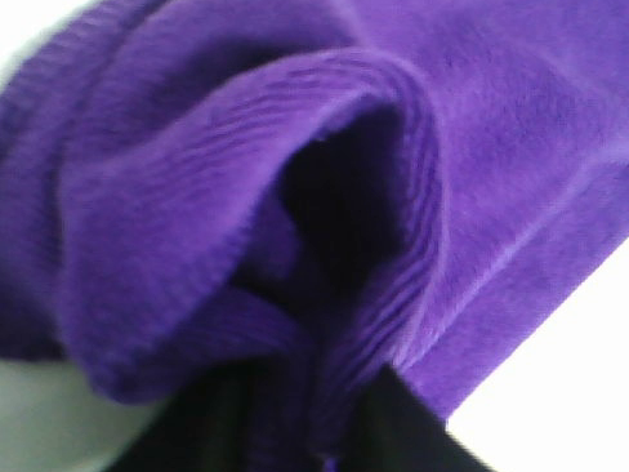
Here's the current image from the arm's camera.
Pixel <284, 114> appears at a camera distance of 0.095m.
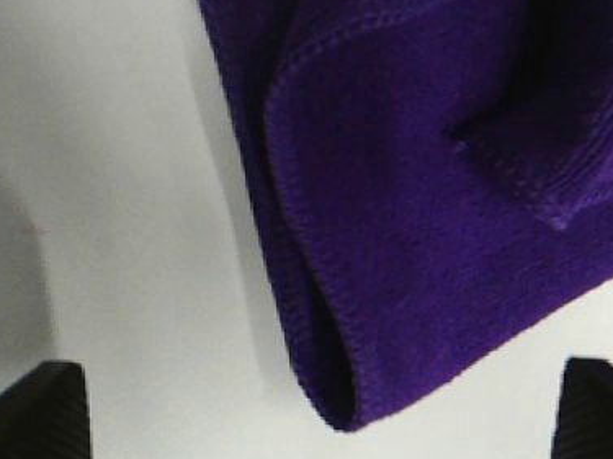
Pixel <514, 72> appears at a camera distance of 0.175m.
